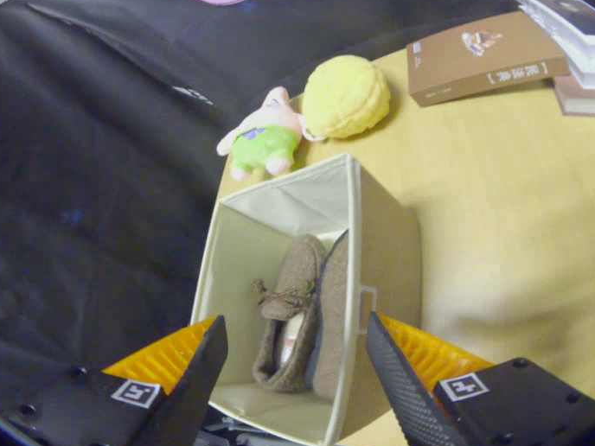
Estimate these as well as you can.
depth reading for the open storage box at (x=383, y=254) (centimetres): 22.2
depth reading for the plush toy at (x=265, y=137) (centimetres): 51.3
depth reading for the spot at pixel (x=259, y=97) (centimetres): 92.0
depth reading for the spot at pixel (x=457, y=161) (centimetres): 33.2
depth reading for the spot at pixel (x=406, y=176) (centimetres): 37.8
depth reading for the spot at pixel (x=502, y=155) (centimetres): 28.9
